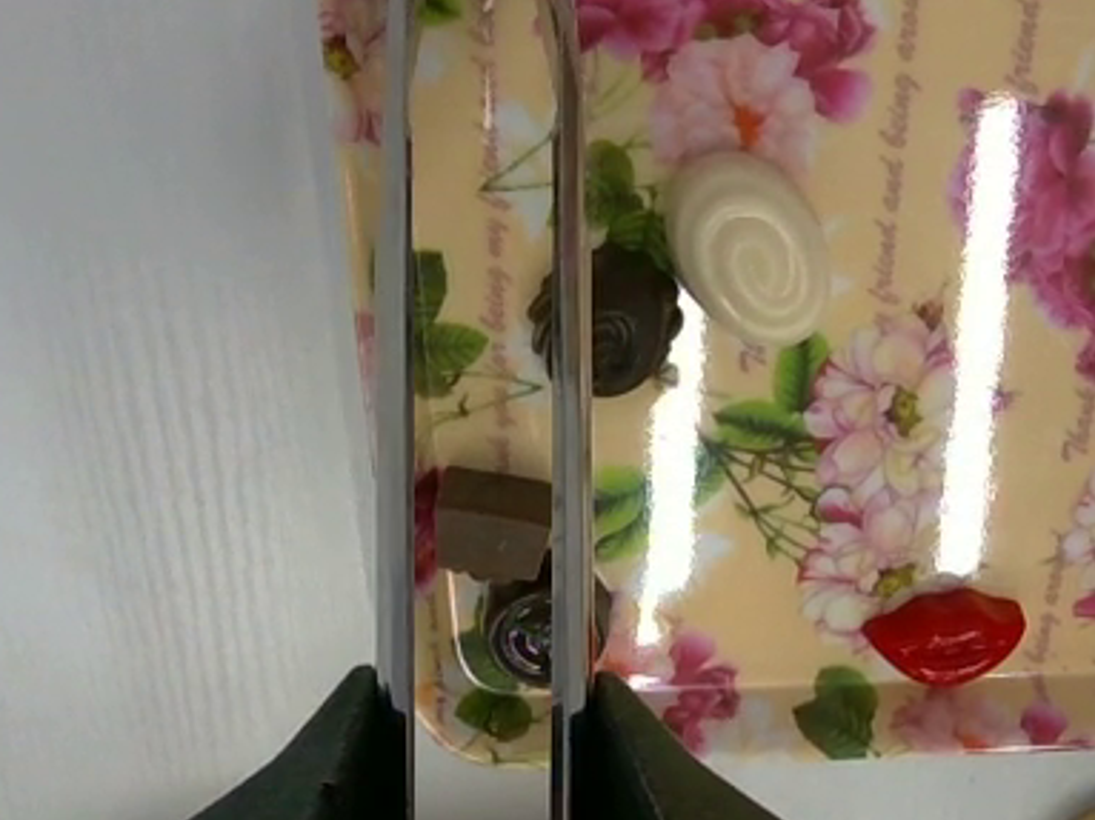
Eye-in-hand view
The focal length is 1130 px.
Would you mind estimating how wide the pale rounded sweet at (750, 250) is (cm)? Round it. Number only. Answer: 3
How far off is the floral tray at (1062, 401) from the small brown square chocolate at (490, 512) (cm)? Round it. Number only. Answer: 12
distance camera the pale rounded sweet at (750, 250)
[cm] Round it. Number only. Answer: 20
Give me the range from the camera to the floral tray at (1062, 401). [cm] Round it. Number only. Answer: 22
